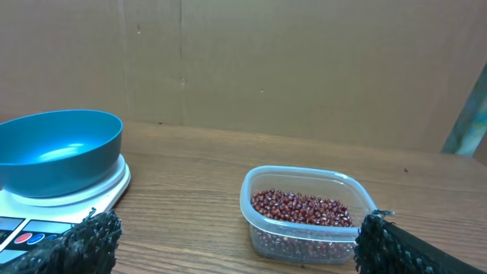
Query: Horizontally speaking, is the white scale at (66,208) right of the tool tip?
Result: Nope
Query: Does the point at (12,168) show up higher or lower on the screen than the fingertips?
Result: Higher
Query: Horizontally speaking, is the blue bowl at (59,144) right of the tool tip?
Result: Nope
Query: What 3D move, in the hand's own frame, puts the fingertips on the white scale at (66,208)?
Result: 22.5 centimeters to the left, then 14.4 centimeters down, then 17.2 centimeters forward
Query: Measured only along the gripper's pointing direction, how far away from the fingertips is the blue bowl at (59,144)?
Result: Roughly 28.1 centimeters
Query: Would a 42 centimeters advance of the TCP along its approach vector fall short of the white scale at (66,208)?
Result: Nope
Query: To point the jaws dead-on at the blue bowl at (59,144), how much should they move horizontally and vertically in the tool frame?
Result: 29.7 centimeters to the left, then 10.8 centimeters down
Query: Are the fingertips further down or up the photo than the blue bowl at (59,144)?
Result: Down
